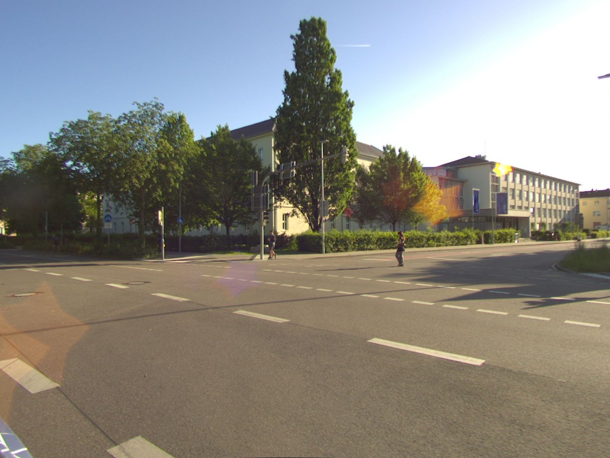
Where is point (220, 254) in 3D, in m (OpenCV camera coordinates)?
(-6.67, 1.96, 29.58)

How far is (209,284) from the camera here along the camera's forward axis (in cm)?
1163

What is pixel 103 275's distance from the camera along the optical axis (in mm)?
14577

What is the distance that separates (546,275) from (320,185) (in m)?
21.2

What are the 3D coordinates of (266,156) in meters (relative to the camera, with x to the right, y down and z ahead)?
(-4.68, -8.55, 46.02)

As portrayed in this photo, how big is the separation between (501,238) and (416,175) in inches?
715

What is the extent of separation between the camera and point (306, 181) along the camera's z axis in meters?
35.0

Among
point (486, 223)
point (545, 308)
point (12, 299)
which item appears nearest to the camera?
point (545, 308)

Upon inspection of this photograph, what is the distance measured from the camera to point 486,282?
12874mm

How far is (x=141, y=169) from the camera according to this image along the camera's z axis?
22.9 meters

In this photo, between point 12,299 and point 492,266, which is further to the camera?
point 492,266

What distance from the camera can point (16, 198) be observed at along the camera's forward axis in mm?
38930

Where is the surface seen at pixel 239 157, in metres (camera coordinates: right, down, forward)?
(-5.76, -6.11, 33.21)

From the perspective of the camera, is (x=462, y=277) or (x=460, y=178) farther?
(x=460, y=178)

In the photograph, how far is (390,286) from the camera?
11540mm

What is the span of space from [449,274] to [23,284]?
15.5 metres

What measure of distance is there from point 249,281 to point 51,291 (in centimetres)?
569

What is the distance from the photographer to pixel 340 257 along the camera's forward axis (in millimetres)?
28496

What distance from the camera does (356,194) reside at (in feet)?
117

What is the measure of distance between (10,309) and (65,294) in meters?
1.98

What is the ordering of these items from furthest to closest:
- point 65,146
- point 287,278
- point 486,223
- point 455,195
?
point 455,195 > point 486,223 > point 65,146 > point 287,278

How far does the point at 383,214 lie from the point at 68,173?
103ft

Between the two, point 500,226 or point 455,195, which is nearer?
point 500,226
